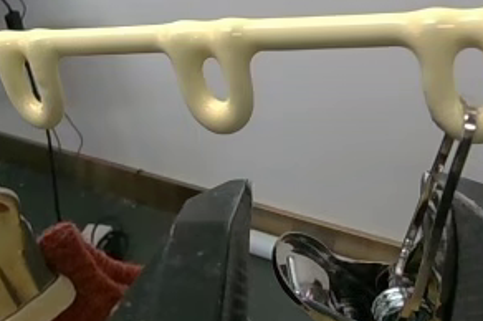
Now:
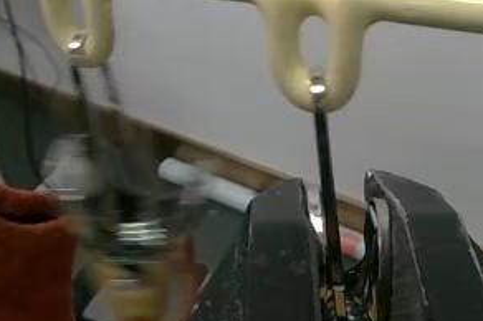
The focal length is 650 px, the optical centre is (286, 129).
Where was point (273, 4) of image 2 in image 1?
moved
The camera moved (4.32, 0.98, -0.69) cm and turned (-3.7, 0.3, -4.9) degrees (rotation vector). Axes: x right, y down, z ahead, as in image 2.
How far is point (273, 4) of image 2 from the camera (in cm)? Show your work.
Match in image 1: it moved, so can't triangulate
Depth by eye ≈ 10.9 cm
